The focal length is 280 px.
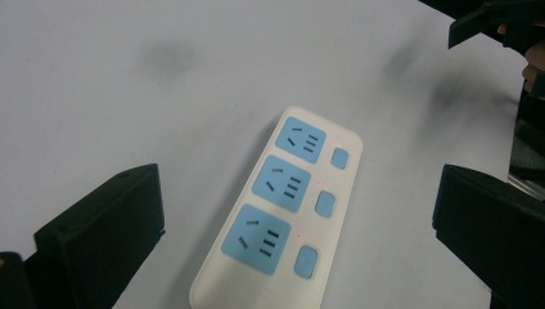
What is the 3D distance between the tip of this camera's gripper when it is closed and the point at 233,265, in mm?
80

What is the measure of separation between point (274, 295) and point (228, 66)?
0.712 ft

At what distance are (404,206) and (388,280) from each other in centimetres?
6.6

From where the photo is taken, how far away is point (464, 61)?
1.264 ft

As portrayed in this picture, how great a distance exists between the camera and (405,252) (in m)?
0.218

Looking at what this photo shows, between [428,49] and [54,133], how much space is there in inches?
17.14

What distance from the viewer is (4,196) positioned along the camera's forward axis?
18.1 cm

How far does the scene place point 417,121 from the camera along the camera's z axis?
0.983 ft

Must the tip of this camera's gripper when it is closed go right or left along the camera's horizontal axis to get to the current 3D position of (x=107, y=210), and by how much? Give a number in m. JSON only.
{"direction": "left", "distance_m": 0.048}

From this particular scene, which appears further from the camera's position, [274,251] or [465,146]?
[465,146]

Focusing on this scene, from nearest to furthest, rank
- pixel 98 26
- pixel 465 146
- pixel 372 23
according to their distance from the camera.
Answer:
pixel 98 26 < pixel 465 146 < pixel 372 23

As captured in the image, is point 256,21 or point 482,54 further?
point 482,54

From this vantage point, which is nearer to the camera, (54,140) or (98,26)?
(54,140)

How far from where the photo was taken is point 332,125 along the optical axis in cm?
23.1

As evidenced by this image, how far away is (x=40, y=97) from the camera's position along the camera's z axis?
0.222 m

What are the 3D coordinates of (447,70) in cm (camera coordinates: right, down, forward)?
(23.1, -11.1, 36.5)

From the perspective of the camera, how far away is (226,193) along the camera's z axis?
0.699 feet

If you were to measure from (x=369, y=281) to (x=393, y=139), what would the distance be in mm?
142

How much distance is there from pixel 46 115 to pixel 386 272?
0.286 meters

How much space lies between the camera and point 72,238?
0.055 meters

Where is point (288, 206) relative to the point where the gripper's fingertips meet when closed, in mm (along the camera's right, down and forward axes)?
(1, 27, 72)

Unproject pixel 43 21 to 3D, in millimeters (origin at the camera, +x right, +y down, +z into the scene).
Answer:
(-218, -126, 263)

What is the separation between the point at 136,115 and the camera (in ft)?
0.761

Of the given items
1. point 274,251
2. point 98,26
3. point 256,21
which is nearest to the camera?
point 274,251

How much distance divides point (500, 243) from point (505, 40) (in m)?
0.312

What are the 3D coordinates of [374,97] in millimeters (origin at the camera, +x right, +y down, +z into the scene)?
(112, -63, 306)

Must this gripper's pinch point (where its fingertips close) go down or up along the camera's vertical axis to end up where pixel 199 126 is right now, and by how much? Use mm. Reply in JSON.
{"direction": "up", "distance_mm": 31}
